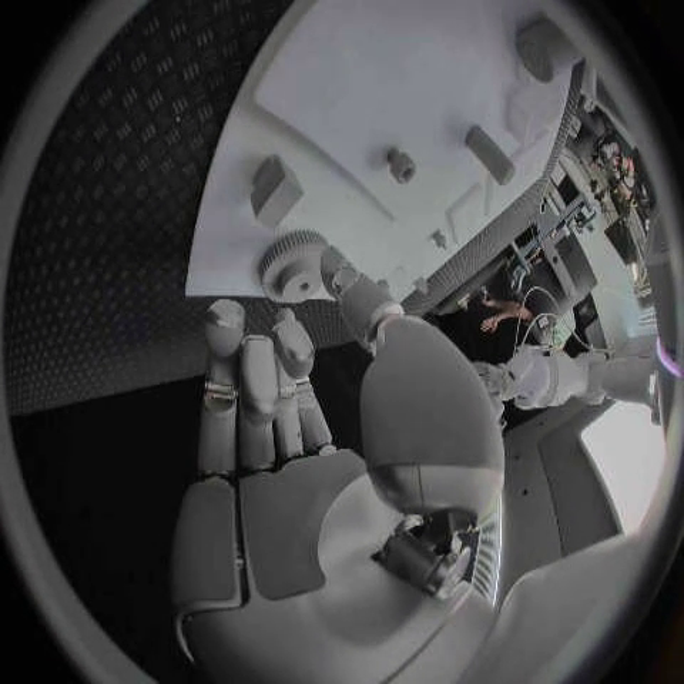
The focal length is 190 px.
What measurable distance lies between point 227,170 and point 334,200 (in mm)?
70

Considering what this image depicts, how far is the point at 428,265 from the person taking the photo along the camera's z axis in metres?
0.31

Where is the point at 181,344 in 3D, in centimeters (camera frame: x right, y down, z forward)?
(-15.6, 0.3, 15.6)

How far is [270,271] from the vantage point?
0.423 ft

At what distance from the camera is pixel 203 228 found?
0.09 meters

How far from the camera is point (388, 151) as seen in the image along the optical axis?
8.6 centimetres

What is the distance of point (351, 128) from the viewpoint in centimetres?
6.8

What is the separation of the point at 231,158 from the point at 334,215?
7.8 centimetres

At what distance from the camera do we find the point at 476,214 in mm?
211

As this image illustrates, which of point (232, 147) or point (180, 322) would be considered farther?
point (180, 322)

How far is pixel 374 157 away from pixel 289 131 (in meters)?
0.05

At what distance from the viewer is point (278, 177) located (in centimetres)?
6.8

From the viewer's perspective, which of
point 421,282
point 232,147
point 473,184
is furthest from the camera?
point 421,282

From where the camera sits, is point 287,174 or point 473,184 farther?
point 473,184

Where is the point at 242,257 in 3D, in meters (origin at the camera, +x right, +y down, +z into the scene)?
(-0.064, -0.046, 0.118)

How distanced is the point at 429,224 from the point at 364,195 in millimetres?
115

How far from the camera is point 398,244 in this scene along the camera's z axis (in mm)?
201

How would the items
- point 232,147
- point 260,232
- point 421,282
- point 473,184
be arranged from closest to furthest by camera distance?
point 232,147 < point 260,232 < point 473,184 < point 421,282

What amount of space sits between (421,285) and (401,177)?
26.8cm

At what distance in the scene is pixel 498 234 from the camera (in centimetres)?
35.7

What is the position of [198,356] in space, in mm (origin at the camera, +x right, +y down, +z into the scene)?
(-162, 16, 192)

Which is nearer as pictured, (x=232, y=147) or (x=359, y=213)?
(x=232, y=147)

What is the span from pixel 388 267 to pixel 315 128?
0.19 metres
